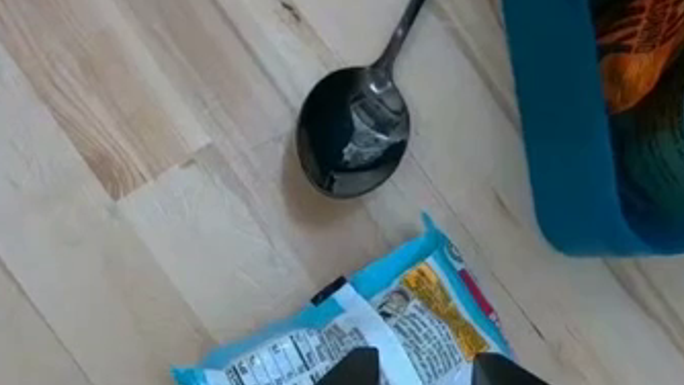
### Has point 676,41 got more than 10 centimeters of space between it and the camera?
Yes

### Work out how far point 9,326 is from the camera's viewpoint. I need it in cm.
23.7 centimeters or so.

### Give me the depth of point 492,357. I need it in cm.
About 9.9 centimeters from the camera.

